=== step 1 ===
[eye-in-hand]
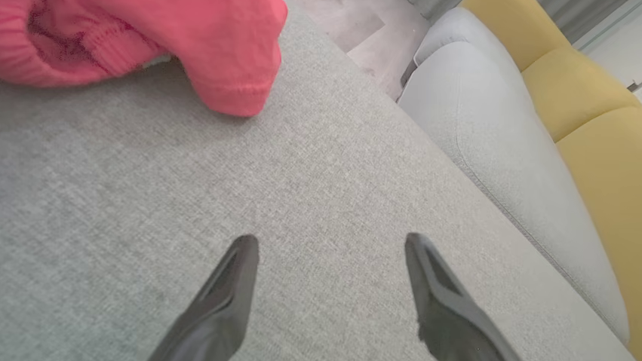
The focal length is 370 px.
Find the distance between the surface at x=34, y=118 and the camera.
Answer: 13.1 cm
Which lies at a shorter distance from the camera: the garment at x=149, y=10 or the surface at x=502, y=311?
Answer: The garment at x=149, y=10
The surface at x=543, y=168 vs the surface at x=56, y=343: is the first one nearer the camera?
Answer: Nope
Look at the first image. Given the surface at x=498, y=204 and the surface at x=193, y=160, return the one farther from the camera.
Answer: The surface at x=498, y=204
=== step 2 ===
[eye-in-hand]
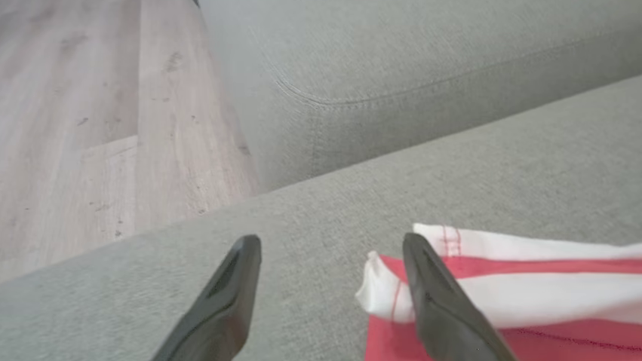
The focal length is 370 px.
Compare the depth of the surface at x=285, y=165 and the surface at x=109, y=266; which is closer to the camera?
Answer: The surface at x=109, y=266
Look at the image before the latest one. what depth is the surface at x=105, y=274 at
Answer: 11.6 cm
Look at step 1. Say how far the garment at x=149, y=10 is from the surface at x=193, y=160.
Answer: 5.8 cm
